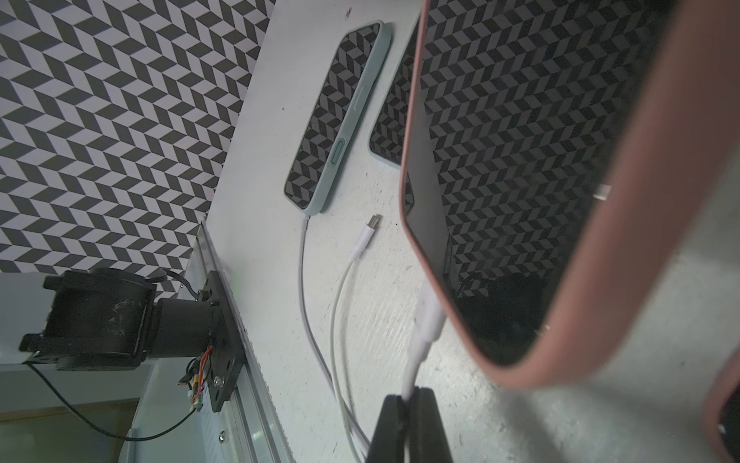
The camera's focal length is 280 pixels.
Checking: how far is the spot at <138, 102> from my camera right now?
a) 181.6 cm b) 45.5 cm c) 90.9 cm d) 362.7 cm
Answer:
b) 45.5 cm
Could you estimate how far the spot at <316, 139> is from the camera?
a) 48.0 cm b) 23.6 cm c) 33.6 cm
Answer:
b) 23.6 cm
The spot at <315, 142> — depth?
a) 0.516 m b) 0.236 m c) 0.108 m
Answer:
b) 0.236 m
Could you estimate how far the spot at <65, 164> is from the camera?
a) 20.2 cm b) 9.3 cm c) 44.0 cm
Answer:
c) 44.0 cm
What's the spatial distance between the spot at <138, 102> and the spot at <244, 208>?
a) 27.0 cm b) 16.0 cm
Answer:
a) 27.0 cm
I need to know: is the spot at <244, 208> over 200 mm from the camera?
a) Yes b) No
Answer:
a) Yes
